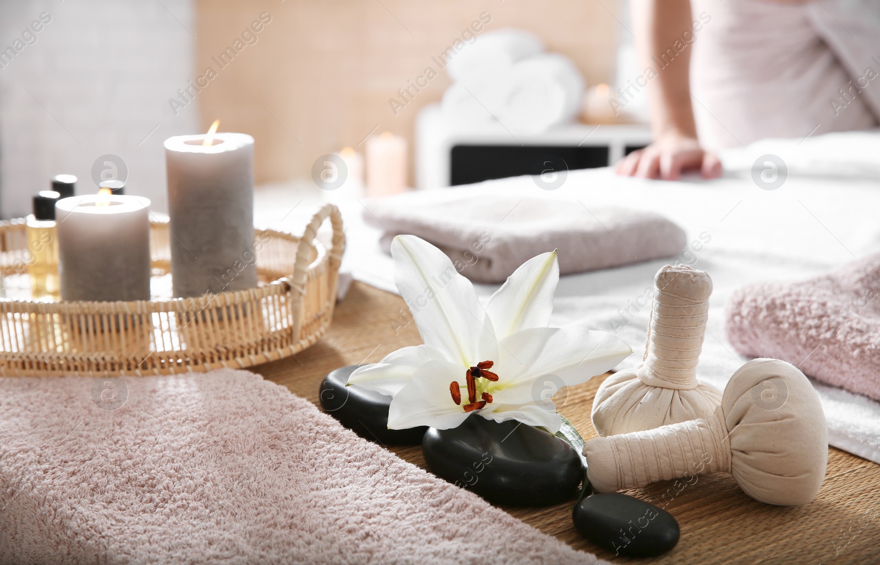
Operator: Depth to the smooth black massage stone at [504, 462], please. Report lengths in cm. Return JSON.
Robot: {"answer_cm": 66.6}
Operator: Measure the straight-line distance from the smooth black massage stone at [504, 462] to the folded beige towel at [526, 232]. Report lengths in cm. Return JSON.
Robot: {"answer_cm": 39.1}
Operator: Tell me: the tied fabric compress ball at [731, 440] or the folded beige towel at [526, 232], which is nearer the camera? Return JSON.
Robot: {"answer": "tied fabric compress ball"}
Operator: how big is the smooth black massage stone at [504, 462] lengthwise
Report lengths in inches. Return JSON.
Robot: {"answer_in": 3.7}
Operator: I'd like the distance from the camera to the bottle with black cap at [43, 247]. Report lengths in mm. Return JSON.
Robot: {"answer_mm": 909}
